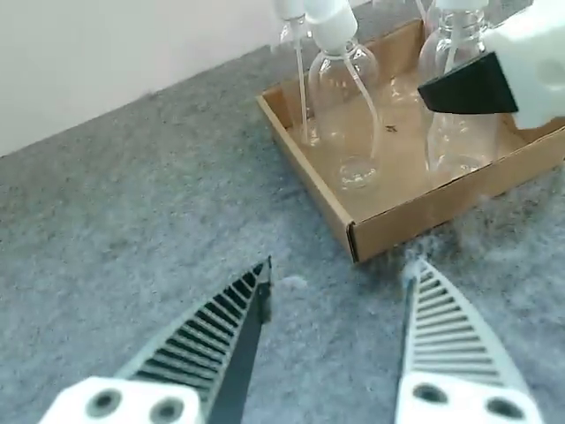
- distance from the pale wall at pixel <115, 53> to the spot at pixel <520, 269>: 15.4 inches
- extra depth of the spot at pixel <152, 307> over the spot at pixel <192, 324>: 6.4 inches
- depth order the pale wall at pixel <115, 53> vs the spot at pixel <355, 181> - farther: the pale wall at pixel <115, 53>
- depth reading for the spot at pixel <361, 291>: 9.2 inches
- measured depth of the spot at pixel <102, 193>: 13.6 inches
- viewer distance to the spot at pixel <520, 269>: 8.6 inches
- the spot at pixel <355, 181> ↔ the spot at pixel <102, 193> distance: 8.5 inches
